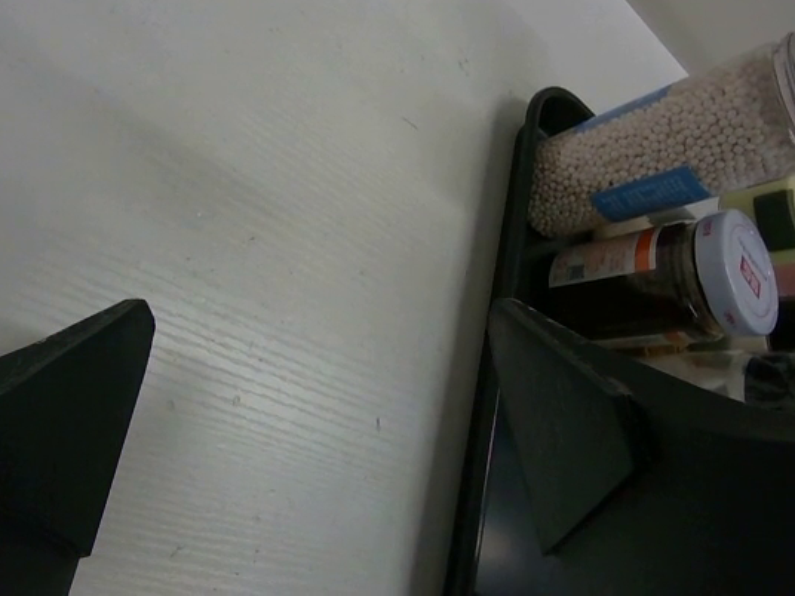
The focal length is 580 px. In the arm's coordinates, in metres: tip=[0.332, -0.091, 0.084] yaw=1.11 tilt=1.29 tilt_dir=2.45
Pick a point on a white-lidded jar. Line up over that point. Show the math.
White-lidded jar: at (734, 128)
Where the gripper would land: (199, 347)
Error right in the picture ≈ 0.184 m
Error up in the picture ≈ 0.096 m
Picture right, in the arm's axes = (cos(yaw), sin(yaw)) = (cos(1.11), sin(1.11)) = (0.445, 0.896)
Picture up, in the arm's axes = (-sin(yaw), cos(yaw)) = (-0.896, 0.445)
Move = error right * picture right + error up * picture up = 0.184 * (0.445, 0.896) + 0.096 * (-0.896, 0.445) = (-0.004, 0.208) m
Target = tip + move = (0.332, -0.091) + (-0.004, 0.208) = (0.328, 0.117) m
Length of the move = sqrt((-0.004)^2 + 0.208^2) = 0.208 m
Lined up to begin with (within 0.02 m)? 0.208 >= 0.02, so no
